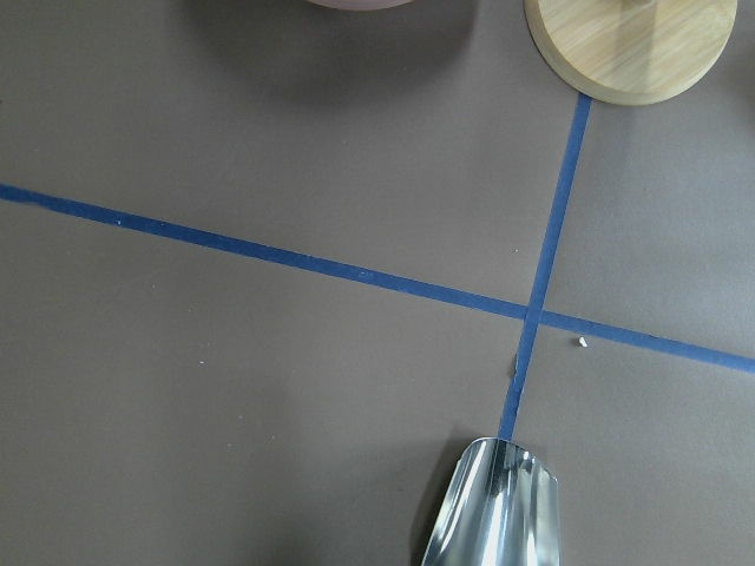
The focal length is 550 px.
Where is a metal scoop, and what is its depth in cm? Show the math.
Pixel: (499, 512)
Edges: (442, 502), (557, 502)
Span in pixels = 557 − 442 = 115 px
True span ≈ 8.0 cm
Depth = focal length × true span / span in pixels = 550 × 8.0 / 115 = 38.3 cm
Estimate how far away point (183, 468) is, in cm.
36.6
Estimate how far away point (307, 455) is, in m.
0.371
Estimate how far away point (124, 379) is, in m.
0.362
